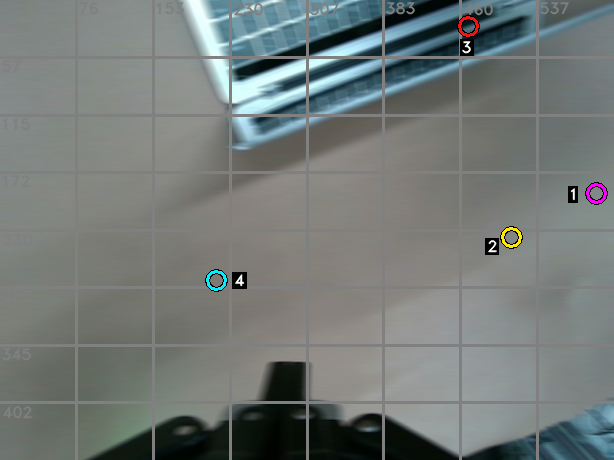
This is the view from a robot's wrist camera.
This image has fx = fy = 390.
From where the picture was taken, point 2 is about 44.3 cm away.
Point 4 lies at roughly 38.6 cm from the camera.
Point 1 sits 44.6 cm from the camera.
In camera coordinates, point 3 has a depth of 34.5 cm.
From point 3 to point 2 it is 23.3 cm.
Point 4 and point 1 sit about 44.2 cm from each other.
